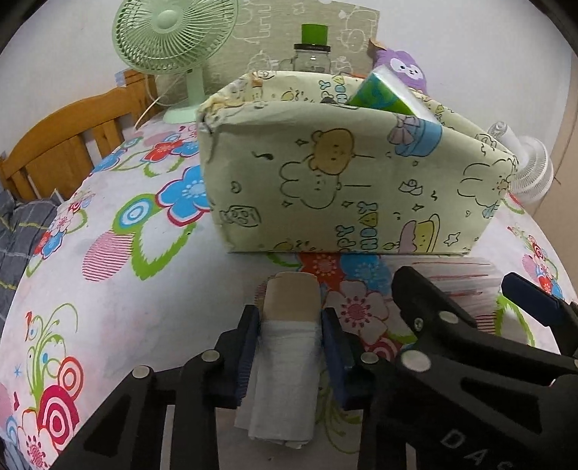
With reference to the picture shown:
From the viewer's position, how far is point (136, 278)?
0.459 feet

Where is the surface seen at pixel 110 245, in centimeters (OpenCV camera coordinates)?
(-15.5, 0.6, 16.0)

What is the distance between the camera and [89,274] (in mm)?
138

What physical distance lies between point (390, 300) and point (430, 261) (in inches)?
2.11

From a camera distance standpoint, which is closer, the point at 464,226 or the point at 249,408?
the point at 249,408

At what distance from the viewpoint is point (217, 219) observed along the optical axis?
132 millimetres

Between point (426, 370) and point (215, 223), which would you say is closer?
point (426, 370)

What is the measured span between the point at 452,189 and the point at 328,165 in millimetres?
77

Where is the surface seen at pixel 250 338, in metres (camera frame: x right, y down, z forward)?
(-0.017, 0.045, 0.095)

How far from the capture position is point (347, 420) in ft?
0.278

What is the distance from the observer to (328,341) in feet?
0.312

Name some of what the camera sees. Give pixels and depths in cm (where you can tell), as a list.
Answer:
- wooden chair (68, 141)
- green tissue pack (388, 92): 9.9 cm
- pale green cartoon-print box (354, 183): 11.1 cm
- floral table (133, 310): 12.2 cm

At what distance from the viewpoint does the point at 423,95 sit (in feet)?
0.640

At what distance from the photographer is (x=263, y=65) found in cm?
46.3

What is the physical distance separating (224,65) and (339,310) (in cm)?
59.5

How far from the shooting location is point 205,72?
1.490 feet

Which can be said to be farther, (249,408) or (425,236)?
(425,236)

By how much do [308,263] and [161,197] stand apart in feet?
0.520
